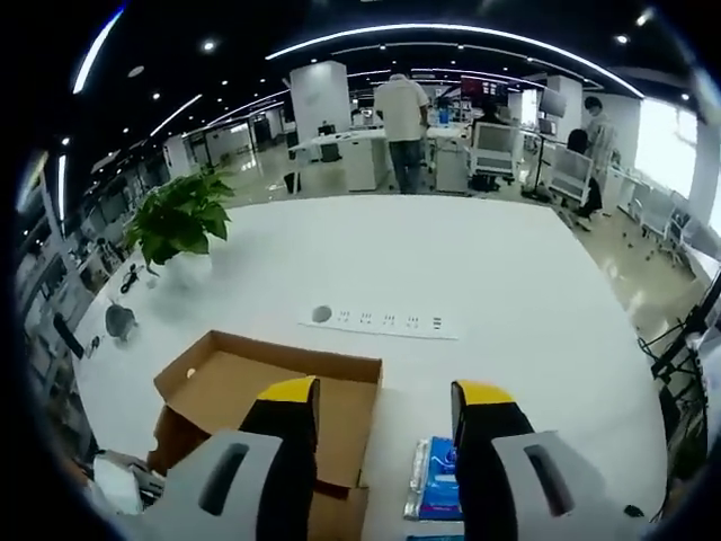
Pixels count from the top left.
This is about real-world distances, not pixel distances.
[request] How far off is the point at (423, 453) from the point at (359, 171)?
[reply] Straight line: 10.2 ft.
[request] Figure out the depth difference between the point at (285, 134) and the closer point at (481, 92)
[reply] 9.0 ft more distance.
[request] What is the depth separation between the point at (423, 453) and the point at (291, 274), the farther of the two?
[reply] It's 1.0 ft farther away.
